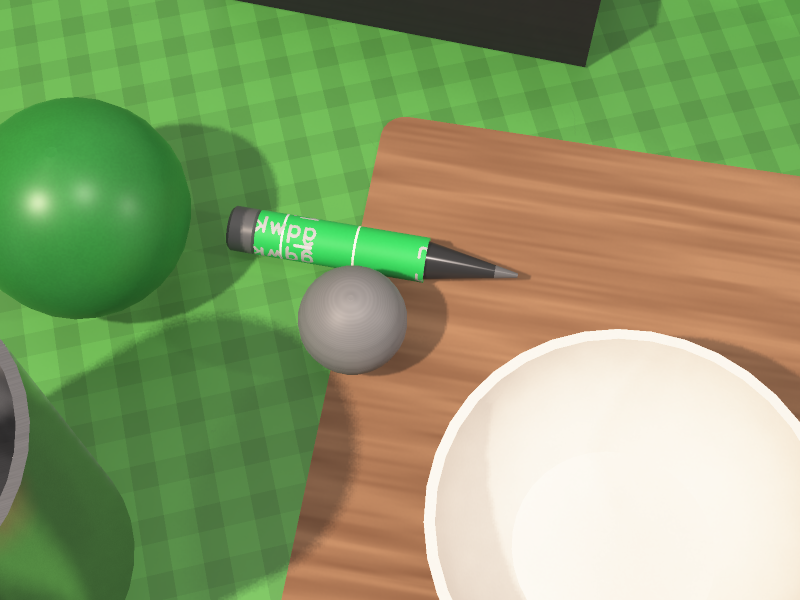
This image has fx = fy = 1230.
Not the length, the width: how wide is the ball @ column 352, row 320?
3.2 centimeters
